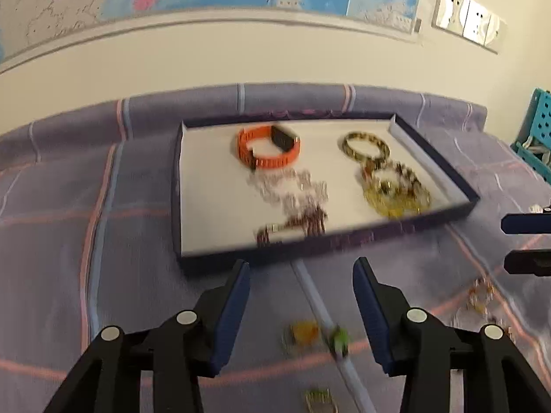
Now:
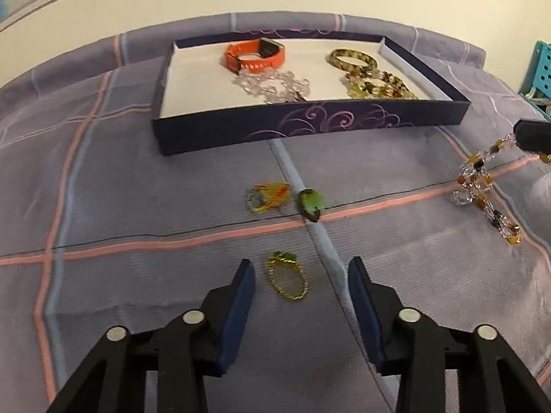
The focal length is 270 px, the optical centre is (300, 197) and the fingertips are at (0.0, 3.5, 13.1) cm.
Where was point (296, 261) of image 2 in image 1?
[329, 394]
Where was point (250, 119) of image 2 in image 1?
[275, 252]
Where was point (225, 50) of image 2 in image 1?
[236, 136]
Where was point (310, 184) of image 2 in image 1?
[336, 319]
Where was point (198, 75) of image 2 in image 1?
[210, 168]
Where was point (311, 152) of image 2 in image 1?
[335, 280]
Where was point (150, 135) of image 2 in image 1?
[169, 253]
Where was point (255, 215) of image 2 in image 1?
[288, 352]
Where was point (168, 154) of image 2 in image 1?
[190, 277]
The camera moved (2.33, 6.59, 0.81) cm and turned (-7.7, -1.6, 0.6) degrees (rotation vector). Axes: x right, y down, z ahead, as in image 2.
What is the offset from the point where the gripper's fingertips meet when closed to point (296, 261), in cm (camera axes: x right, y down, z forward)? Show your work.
In image 1: (329, 394)
Lens distortion: too large to triangulate
Estimated depth: about 13.6 cm
Right of the camera = (x - centre x) * depth / focal length = (296 - 300) * 13.6 / 270 = -0.2 cm
Down from the camera = (y - centre y) * depth / focal length = (261 - 197) * 13.6 / 270 = 3.2 cm
From the fingertips = (right, down, depth) - fingertips = (-0.2, 3.2, 13.6) - (0.0, 3.5, 13.1) = (-0.2, -0.3, 0.5) cm
Between the fingers? maybe
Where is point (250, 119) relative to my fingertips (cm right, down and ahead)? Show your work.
In image 1: (275, 252)
Lens distortion: small
Without the rotation = (275, 252) rotated by (7.7, 1.6, -0.6) degrees = (283, 215)
Shift in y = 215 - 119 = 96 px
Pixels from centre = 215 - 197 = 18 px
Depth = (focal length * move down - pixels from centre * move ahead) / shift = (270 * 6.59 - 18 * 0.81) / 96 = (1779.3 - 14.58) / 96 = 1764.72 / 96 = 18.4 cm
Right of the camera: about -3.6 cm
Down from the camera: about -5.5 cm
From the fingertips = (right, down, depth) - fingertips = (-3.6, -5.5, 18.4) - (0.0, 3.5, 13.1) = (-3.6, -9.0, 5.3) cm
Between the fingers? no
